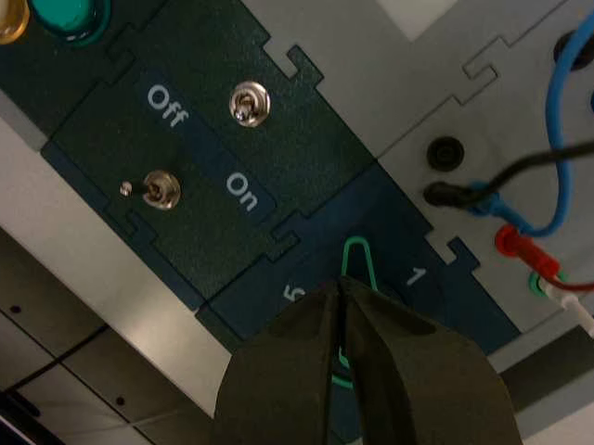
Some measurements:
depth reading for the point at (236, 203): 171 mm.
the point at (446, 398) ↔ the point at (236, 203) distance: 122 mm.
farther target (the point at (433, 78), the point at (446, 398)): The point at (433, 78).
